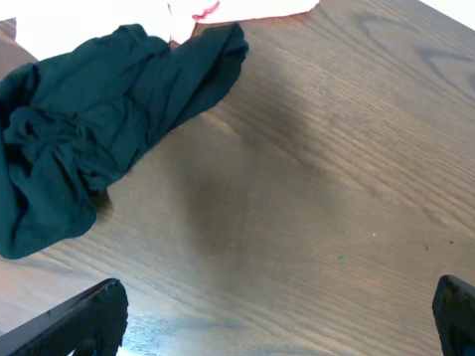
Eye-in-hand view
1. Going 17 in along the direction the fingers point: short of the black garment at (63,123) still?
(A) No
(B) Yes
A
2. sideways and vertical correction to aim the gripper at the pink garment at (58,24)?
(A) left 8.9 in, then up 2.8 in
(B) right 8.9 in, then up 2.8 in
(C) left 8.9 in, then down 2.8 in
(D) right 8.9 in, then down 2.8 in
A
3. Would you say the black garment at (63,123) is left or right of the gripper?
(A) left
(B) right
A
